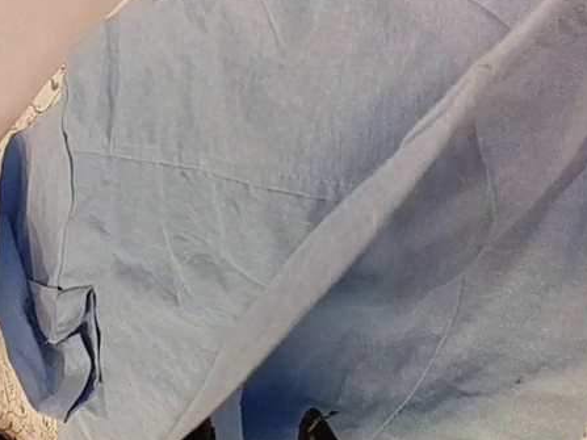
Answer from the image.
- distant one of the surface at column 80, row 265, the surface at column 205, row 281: the surface at column 80, row 265
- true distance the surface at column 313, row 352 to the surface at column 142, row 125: 0.156 meters
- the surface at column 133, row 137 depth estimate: 0.243 meters
